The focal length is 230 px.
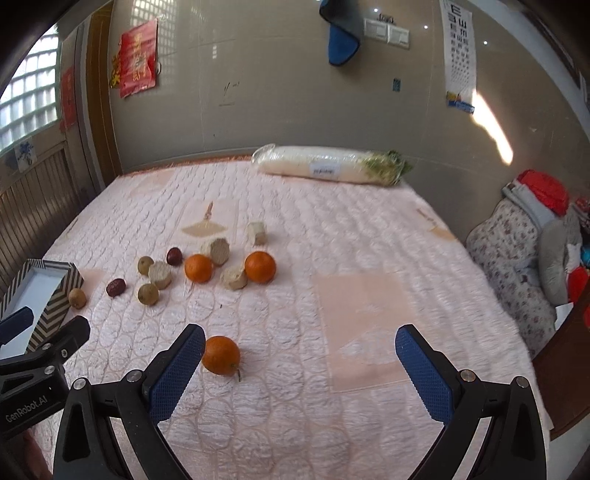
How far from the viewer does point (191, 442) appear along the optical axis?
120 mm

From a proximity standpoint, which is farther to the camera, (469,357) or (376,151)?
(376,151)

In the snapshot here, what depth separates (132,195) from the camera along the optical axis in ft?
1.39

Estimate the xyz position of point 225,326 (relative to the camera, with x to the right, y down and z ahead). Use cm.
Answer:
(-6.8, 6.1, 20.4)

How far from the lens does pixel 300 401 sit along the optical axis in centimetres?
15.6

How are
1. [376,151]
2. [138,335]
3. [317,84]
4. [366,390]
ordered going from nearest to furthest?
[366,390] < [138,335] < [317,84] < [376,151]

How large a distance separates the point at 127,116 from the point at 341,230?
2.782 ft

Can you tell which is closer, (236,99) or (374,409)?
(374,409)

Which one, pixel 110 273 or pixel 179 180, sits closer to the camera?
pixel 110 273

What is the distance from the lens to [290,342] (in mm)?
196

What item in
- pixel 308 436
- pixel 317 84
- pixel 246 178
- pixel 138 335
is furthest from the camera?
pixel 317 84

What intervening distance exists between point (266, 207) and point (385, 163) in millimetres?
259

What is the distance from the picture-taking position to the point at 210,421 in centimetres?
13.7

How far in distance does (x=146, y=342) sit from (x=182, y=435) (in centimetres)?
10.0

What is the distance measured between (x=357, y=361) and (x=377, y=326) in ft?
0.14

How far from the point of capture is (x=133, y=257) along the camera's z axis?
0.876 ft

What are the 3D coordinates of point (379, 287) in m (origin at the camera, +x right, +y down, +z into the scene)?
(0.094, 0.028, 0.245)

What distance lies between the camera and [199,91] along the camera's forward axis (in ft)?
1.73

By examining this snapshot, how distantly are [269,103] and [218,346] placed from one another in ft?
2.33

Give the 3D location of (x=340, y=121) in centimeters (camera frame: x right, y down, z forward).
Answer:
(14.6, -47.0, 64.3)

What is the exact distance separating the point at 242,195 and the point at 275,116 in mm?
408

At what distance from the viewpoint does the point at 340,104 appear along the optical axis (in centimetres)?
60.1

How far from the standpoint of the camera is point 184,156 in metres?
0.67
